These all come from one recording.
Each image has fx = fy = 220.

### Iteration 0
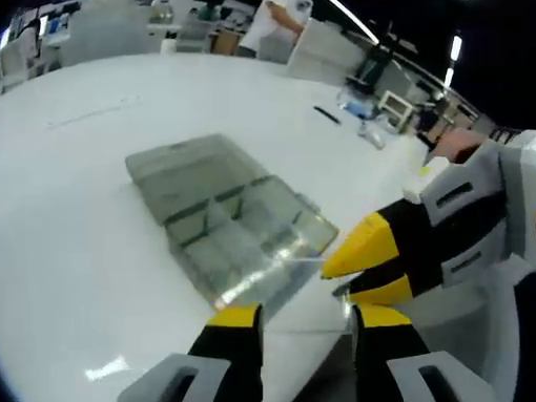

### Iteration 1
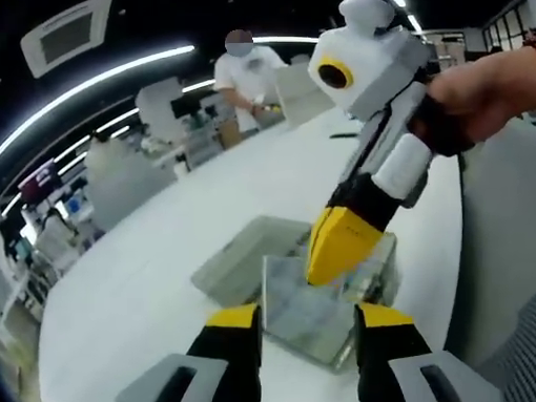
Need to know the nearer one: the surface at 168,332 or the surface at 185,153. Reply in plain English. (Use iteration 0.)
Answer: It's the surface at 168,332.
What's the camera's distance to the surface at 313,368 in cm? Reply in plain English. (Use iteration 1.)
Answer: Approximately 17.1 cm.
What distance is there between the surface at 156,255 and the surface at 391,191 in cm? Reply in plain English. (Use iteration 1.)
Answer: I get 53.6 cm.
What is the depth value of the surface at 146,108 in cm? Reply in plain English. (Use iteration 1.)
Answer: I'd estimate 431.2 cm.
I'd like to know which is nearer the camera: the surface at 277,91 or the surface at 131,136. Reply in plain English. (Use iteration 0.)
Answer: The surface at 131,136 is nearer the lens.
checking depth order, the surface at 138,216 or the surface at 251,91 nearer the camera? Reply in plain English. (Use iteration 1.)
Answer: The surface at 138,216 is closer to the camera.
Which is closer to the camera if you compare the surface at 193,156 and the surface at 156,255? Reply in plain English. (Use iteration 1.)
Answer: The nearer one is the surface at 156,255.
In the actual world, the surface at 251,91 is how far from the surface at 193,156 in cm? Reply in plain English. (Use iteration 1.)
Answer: Just about 187.5 cm.
